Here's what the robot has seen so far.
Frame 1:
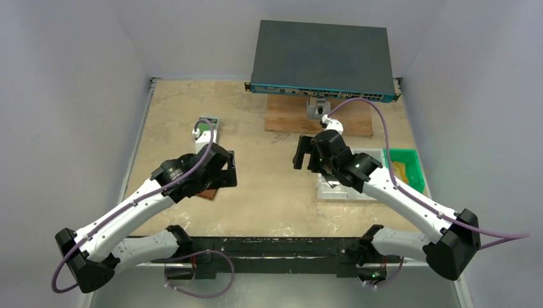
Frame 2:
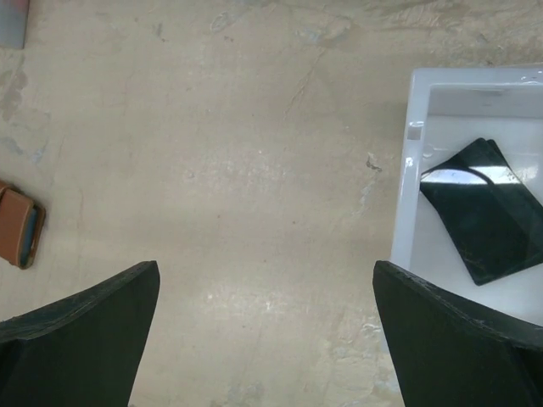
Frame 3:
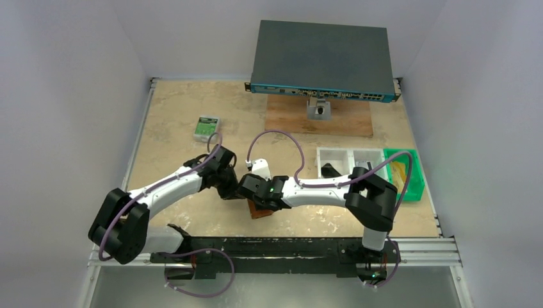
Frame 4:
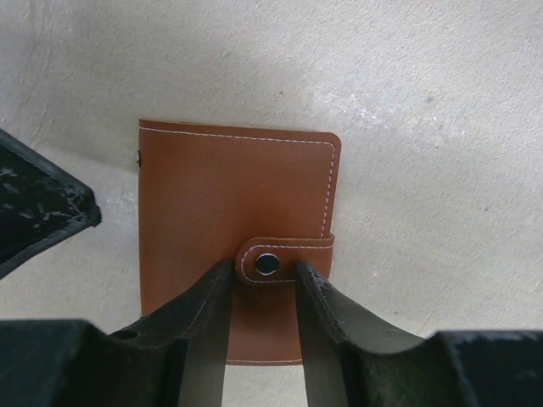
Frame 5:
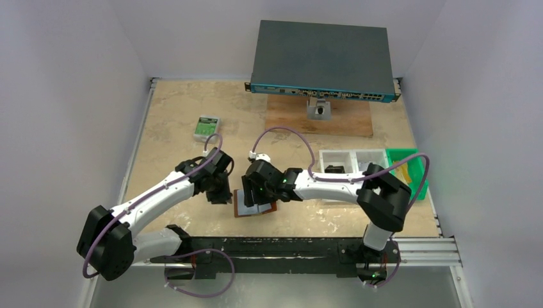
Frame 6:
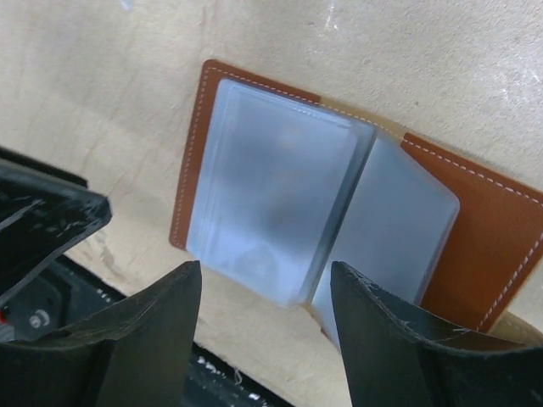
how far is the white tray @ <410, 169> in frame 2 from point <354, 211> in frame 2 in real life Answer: 9.0 centimeters
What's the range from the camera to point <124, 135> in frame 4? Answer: 15.5 centimeters
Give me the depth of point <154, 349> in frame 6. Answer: 8.7 centimeters
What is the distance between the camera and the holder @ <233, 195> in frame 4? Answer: 14.1 centimeters
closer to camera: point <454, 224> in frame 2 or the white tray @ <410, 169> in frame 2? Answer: the white tray @ <410, 169> in frame 2
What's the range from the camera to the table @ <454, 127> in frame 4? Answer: 15.5 centimeters
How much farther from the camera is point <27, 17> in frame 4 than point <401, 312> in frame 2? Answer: 2.8 centimeters
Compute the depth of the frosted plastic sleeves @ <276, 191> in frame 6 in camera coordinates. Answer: 16.8 centimeters
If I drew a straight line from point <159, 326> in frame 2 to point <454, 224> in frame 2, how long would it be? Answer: 27.4 centimeters
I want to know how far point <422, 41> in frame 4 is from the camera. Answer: 14.7 centimeters
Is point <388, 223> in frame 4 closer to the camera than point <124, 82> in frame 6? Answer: yes
